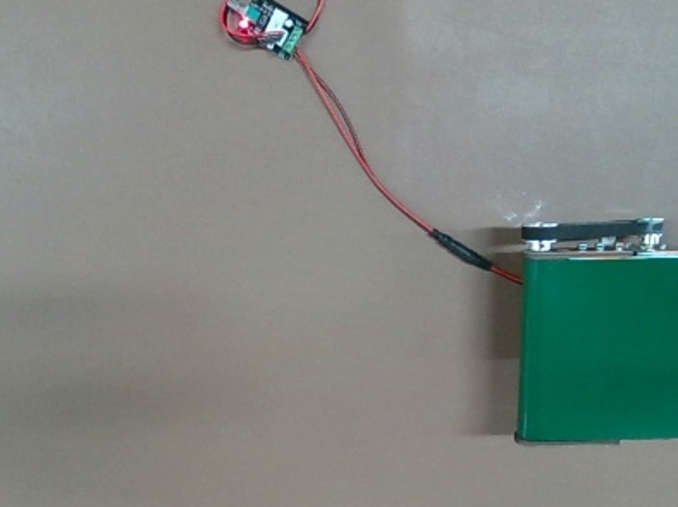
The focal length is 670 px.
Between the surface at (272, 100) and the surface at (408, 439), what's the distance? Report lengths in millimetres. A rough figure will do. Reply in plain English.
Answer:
My estimate is 324 millimetres.
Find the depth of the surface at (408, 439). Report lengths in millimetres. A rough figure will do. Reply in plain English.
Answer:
Around 607 millimetres.
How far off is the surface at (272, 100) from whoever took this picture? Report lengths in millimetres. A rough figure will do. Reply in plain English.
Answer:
About 563 millimetres.
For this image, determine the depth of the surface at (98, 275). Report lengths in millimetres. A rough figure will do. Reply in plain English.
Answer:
Close to 573 millimetres.
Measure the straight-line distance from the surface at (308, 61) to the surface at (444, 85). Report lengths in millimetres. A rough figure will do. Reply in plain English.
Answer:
115 millimetres
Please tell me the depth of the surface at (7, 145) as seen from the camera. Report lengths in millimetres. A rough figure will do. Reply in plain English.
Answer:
Approximately 556 millimetres.
